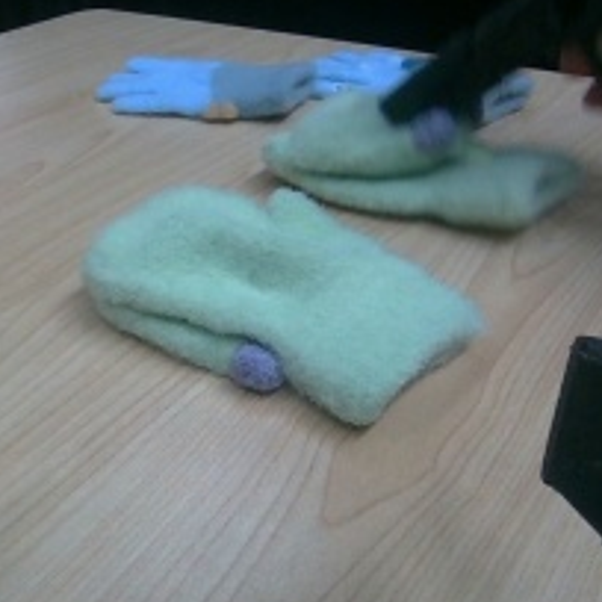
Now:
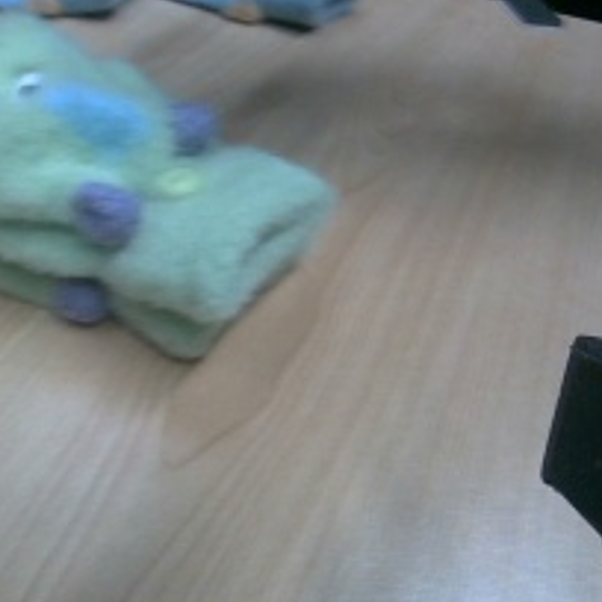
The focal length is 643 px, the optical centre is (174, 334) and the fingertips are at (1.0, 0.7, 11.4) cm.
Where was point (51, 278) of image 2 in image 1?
[227, 347]
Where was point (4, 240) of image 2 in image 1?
[177, 329]
